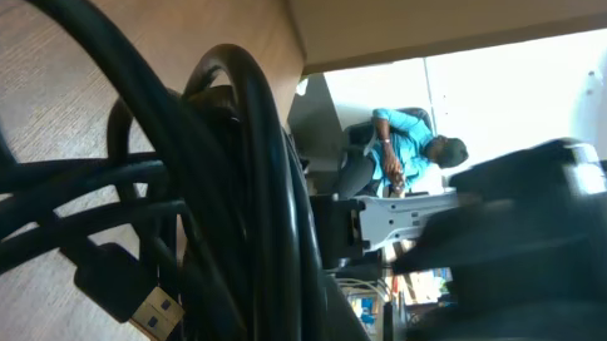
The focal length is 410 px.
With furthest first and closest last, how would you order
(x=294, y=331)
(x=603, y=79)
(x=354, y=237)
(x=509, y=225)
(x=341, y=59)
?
1. (x=603, y=79)
2. (x=341, y=59)
3. (x=354, y=237)
4. (x=509, y=225)
5. (x=294, y=331)

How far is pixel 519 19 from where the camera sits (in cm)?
76.7

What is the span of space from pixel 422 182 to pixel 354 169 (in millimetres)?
538

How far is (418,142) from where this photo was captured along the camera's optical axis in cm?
262.4

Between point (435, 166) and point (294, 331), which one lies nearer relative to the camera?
point (294, 331)

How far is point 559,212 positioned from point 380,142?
246.7 cm

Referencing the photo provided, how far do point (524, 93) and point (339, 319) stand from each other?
274.8 centimetres

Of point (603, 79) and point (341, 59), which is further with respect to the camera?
point (603, 79)

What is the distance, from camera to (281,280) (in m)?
0.068

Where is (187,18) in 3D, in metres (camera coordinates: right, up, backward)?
(-0.143, 0.188, -0.495)

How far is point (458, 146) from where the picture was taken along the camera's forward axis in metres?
2.523

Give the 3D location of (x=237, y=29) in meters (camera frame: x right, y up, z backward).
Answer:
(-0.102, 0.219, -0.622)

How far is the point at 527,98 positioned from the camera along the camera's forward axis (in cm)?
243.3

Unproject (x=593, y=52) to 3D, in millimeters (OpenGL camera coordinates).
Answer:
(1602, 654, -2180)

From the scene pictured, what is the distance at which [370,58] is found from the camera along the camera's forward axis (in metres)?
0.906

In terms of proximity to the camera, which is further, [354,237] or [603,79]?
[603,79]

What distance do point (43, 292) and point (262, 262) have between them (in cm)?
29.4

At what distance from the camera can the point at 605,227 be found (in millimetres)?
141

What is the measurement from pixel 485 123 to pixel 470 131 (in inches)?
4.12

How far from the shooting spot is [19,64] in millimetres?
289

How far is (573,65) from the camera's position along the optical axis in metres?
2.247

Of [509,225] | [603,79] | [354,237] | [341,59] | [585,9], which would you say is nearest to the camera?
[509,225]

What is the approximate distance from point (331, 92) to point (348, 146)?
1.373 ft
